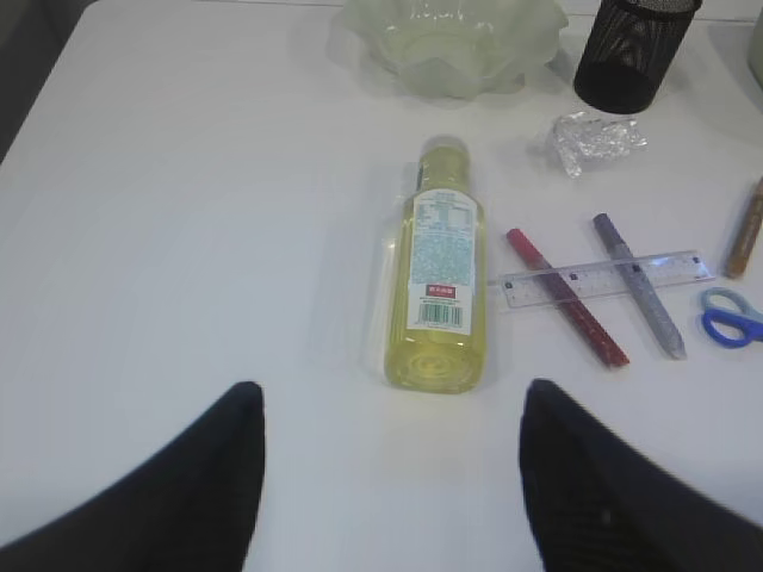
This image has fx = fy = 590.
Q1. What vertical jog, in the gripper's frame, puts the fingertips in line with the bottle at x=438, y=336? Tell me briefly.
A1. Go 8.8cm down.

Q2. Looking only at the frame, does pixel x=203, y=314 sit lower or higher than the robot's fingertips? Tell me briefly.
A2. Pixel x=203, y=314 is higher in the frame.

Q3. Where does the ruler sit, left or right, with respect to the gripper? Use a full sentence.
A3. In the photo, the ruler is found to the right of the gripper.

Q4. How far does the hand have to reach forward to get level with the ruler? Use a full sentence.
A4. Moving straight along its axis, the tool tip reaches the level of the ruler after 30.2cm.

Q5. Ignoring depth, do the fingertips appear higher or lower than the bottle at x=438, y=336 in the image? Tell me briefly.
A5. The fingertips are lower in the image.

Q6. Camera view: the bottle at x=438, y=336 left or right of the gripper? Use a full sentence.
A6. Compared with the jaws, the bottle is off to the right.

